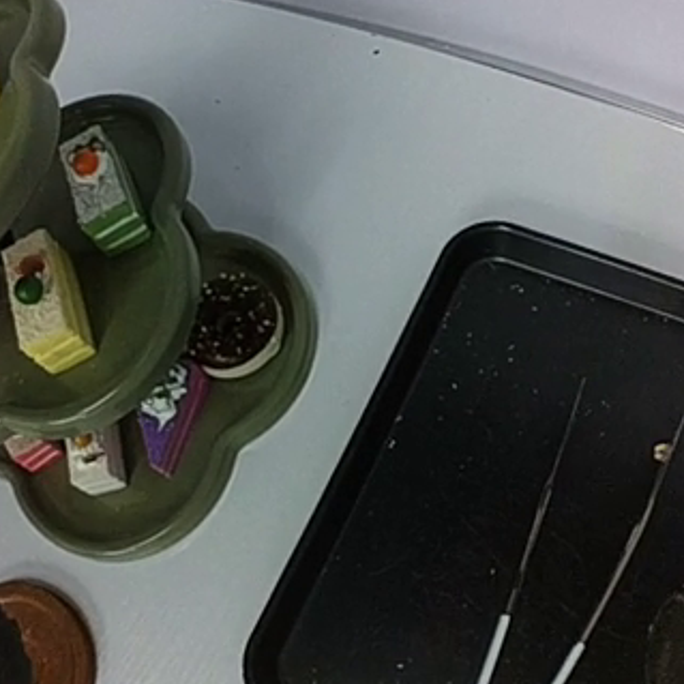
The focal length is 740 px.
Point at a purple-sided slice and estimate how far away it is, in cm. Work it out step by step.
Pixel: (170, 438)
Edges: (148, 462), (190, 360)
Size in pixels = √((190 − 148)² + (462 − 360)²) = 110 px
True size ≈ 6.9 cm
Distance from the camera = focal length × true size / size in pixels = 740 × 6.9 / 110 = 46.4 cm
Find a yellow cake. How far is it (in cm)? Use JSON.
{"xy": [41, 279], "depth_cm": 33.7}
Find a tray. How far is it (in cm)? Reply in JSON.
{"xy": [374, 631], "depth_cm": 39.3}
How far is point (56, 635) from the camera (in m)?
0.41
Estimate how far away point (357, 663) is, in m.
0.38
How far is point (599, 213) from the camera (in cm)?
50.2
